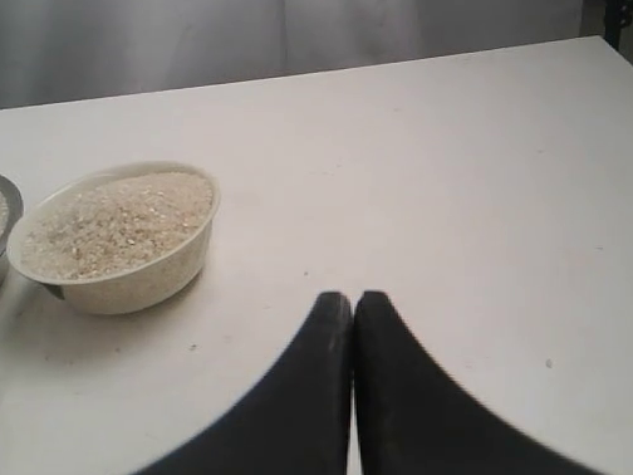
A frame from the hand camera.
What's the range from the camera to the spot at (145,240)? Roughly 37.2 centimetres.
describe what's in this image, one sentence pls A cream bowl filled with pale grains sits at the left of a mostly empty white table, with part of another container at the left edge and dark gripper fingers at the bottom.
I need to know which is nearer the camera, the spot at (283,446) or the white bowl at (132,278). The spot at (283,446).
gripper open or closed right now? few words Closed, or very nearly so.
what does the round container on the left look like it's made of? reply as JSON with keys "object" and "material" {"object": "round container", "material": "plastic"}
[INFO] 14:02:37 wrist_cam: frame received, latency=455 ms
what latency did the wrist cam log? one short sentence The logged latency was 455 ms.
